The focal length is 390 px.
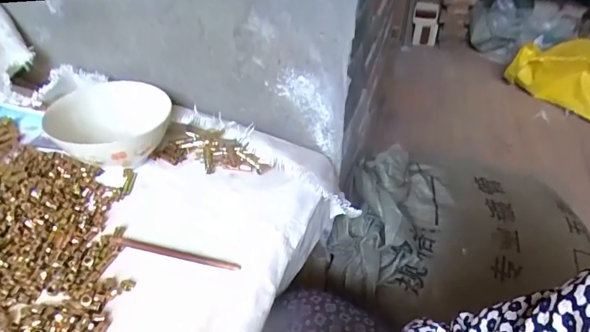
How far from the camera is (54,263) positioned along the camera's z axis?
404 mm

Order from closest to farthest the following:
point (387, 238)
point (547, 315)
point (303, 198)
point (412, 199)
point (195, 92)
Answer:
point (547, 315) < point (303, 198) < point (195, 92) < point (387, 238) < point (412, 199)

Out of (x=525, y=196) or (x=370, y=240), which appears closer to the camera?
(x=370, y=240)

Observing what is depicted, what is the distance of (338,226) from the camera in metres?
0.654

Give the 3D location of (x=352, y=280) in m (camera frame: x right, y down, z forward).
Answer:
(0.100, 0.199, 0.683)

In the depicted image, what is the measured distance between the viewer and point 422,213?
2.573 ft

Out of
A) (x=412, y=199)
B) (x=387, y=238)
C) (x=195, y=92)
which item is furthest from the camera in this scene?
(x=412, y=199)

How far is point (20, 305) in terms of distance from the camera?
14.75 inches

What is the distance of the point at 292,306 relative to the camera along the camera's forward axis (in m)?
0.391

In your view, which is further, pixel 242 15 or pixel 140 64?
pixel 140 64

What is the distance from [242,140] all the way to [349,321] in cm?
25.8

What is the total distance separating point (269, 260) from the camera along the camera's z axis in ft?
1.351

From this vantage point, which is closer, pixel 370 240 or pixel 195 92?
pixel 195 92

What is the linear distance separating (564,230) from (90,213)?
82.6 cm

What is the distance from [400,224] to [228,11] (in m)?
0.429

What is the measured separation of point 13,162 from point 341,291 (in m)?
0.531

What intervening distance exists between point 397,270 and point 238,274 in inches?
14.54

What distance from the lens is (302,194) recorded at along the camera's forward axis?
48.2 centimetres

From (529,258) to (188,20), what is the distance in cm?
70.9

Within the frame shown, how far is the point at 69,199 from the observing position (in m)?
0.474

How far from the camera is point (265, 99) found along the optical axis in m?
0.526

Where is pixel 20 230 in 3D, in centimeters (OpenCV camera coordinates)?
(-30.4, 7.2, 43.7)

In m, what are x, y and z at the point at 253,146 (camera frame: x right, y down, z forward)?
(-0.054, -0.025, 0.515)
